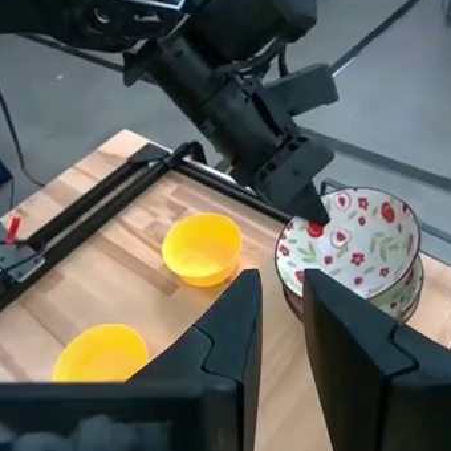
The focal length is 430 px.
Q: Does the plain yellow bowl near (203, 242) measure wider than 200 mm across? Write 1 for yes and 0 for no.
A: 0
Q: How far away does the patterned mini bowl near (362, 248) sit from the point where this was shot (millimeters)?
A: about 398 mm
